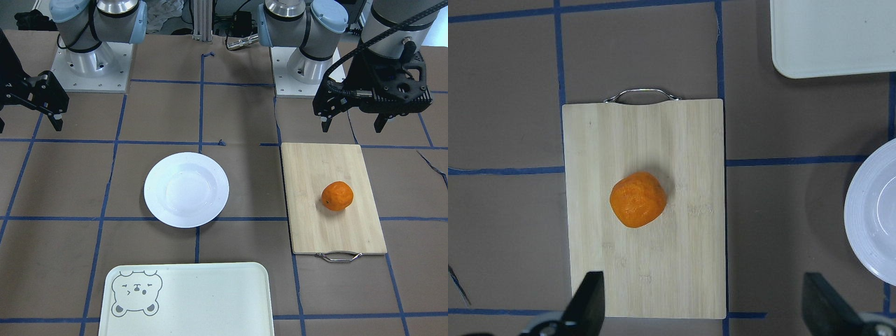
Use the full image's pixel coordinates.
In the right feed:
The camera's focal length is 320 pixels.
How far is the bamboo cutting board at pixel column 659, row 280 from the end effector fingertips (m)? 0.363 m
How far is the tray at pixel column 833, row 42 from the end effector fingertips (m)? 0.435 m
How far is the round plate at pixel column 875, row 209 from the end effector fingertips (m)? 0.407 m
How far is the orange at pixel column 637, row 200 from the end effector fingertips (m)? 0.271 m
